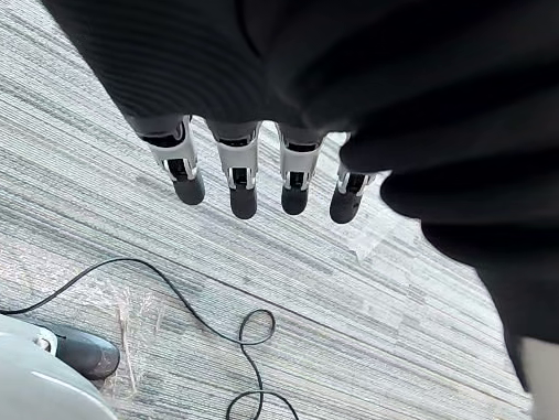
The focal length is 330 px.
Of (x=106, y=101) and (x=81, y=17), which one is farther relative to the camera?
(x=106, y=101)

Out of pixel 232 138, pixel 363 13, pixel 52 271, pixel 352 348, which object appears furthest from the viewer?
pixel 352 348

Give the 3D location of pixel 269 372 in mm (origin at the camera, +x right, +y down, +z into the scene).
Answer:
(-20, 323, 637)

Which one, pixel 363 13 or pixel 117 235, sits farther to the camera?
pixel 117 235

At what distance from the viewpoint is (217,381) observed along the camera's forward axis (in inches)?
23.50

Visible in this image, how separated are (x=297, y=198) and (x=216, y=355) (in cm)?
48.4

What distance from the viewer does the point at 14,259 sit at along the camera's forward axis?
0.541m

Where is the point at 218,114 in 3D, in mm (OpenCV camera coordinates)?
(-18, -29, 105)

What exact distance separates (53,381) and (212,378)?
1.589ft

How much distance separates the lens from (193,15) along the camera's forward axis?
67 mm

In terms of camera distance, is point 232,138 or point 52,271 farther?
point 52,271

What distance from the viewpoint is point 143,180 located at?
0.632 metres

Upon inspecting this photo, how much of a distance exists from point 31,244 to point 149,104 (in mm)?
577

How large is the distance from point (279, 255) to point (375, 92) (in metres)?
0.646

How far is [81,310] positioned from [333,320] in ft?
1.554

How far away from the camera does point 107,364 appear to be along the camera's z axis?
1.775 ft

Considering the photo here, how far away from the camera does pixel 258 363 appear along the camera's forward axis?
63.4 centimetres

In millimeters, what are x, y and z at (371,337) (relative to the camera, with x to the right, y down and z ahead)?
(212, 299, 733)

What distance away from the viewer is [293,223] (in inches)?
28.57

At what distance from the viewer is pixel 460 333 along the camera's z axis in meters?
0.835

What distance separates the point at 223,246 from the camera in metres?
0.659

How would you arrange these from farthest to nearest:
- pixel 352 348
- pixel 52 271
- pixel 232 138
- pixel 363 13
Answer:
pixel 352 348
pixel 52 271
pixel 232 138
pixel 363 13

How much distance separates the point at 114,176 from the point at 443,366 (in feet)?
2.831
